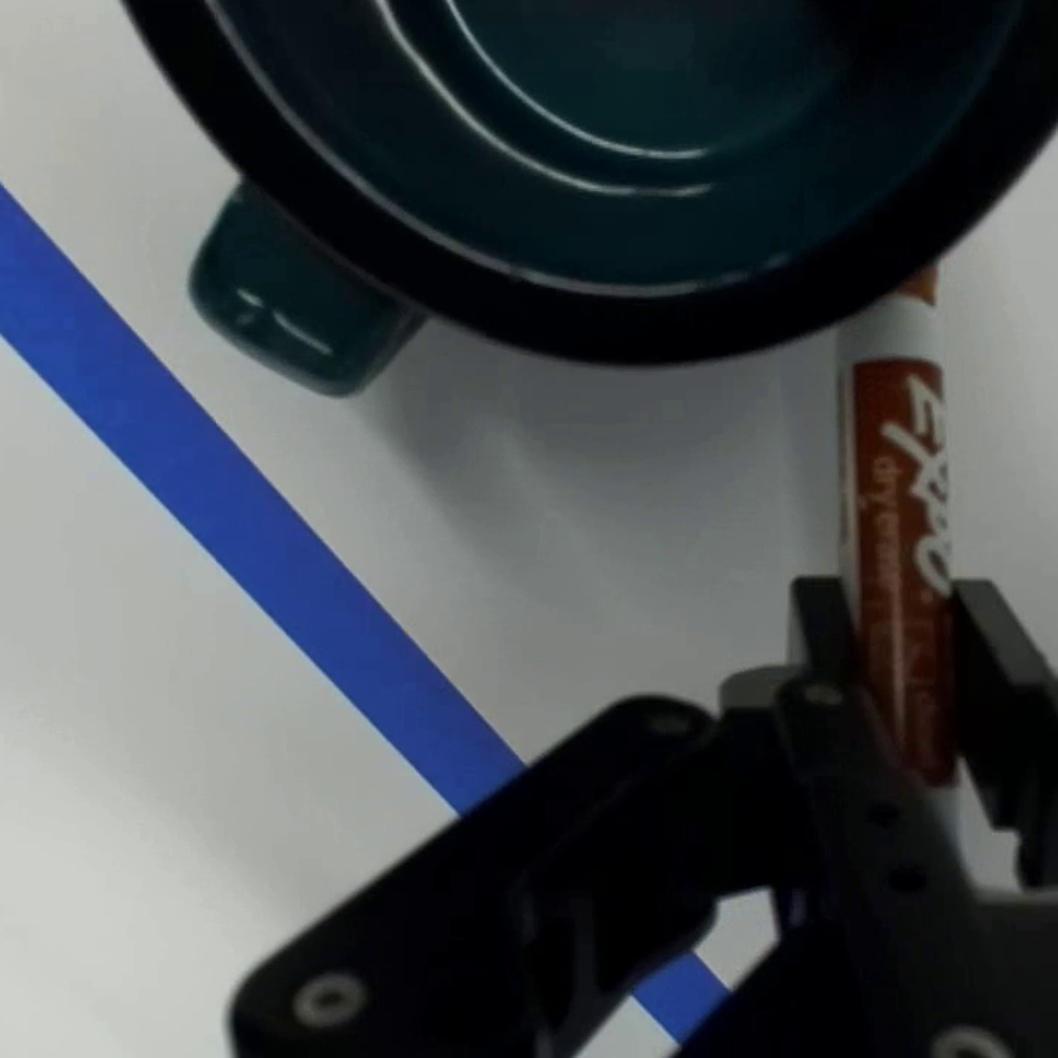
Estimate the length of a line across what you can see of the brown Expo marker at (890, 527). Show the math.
Actual span: about 1.6 cm
Opposite edges: (844, 528), (950, 526)
Span in pixels = sqrt((950 - 844)^2 + (528 - 526)^2) = 106 px
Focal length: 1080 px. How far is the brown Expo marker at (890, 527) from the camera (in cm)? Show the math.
Distance = focal length * actual span / span in pixels = 1080 * 1.6 / 106 = 16.3 cm
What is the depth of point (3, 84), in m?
0.201
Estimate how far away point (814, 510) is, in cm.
23.2
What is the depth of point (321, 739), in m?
0.266
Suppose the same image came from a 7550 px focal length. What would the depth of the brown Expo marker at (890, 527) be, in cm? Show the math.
Distance = focal length * actual span / span in pixels = 7550 * 1.6 / 106 = 114.0 cm
